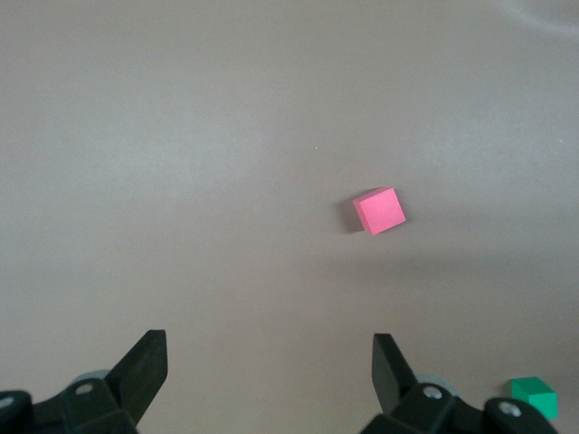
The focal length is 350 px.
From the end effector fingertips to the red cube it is 44.0cm.
